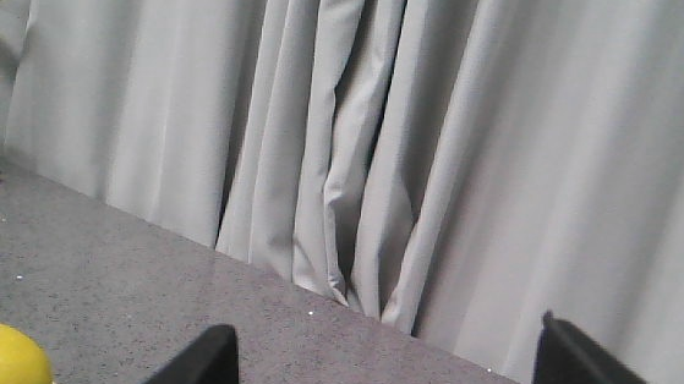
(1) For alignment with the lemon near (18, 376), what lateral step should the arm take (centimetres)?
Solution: left: 23.8 centimetres
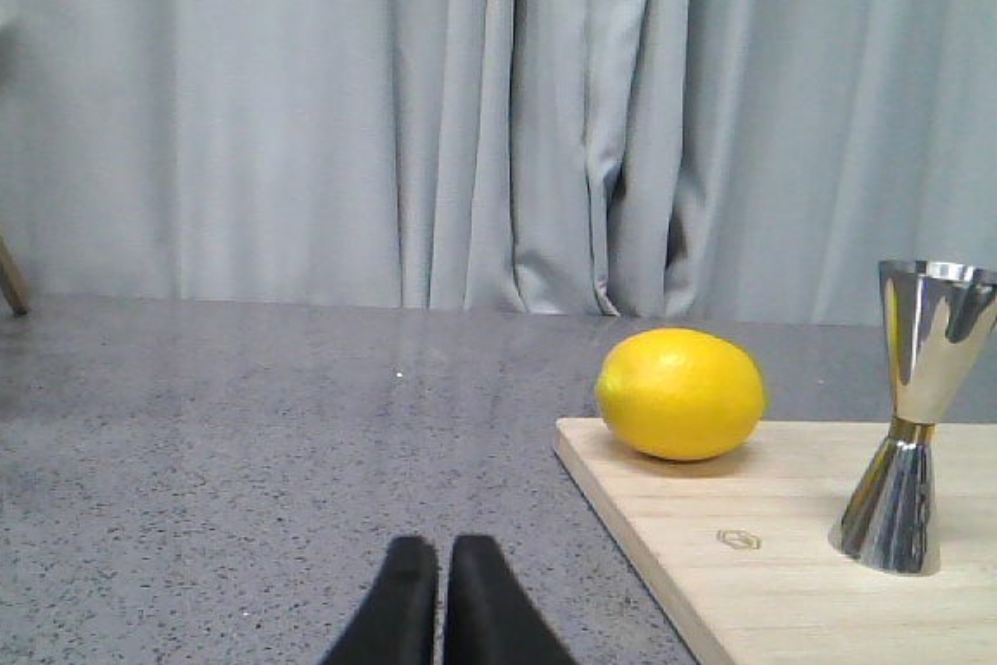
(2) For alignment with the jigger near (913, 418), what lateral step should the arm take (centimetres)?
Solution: right: 18.0 centimetres
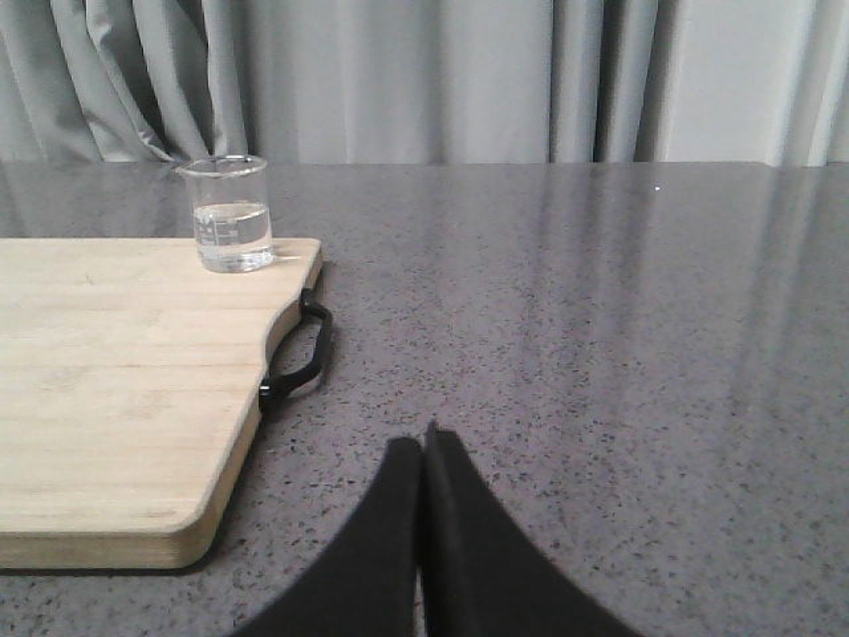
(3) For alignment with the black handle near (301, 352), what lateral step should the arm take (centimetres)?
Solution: left: 6.4 centimetres
